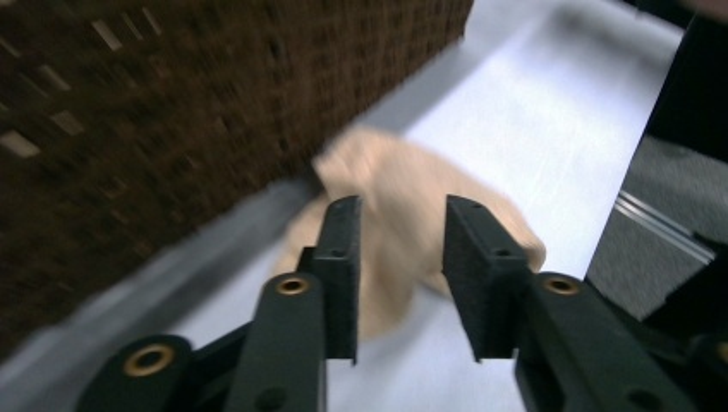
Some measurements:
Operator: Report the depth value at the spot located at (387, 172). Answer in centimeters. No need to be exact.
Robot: 16
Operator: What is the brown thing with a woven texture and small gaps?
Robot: It looks like the side of a woven basket or bin.
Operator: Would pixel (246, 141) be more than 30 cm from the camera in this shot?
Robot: No.
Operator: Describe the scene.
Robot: Two black gripper fingers reach toward a crumpled beige piece of fabric on a white surface. A dark brown woven object with small gaps stands beside it at the upper left. Grey flooring with a metallic strip shows past the edge of the surface on the right.
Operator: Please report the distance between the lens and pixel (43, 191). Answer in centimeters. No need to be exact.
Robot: 10
